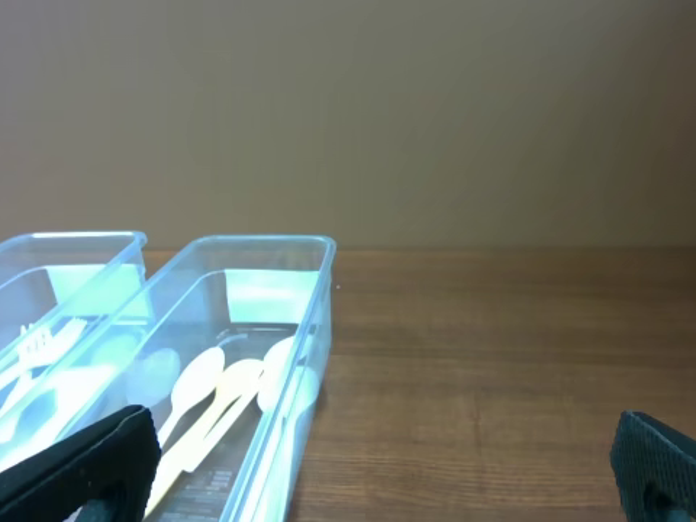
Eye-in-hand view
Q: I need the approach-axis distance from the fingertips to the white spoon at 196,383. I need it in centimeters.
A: 23.9
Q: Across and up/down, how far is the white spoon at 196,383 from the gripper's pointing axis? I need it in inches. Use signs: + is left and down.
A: (6.2, 7.3)
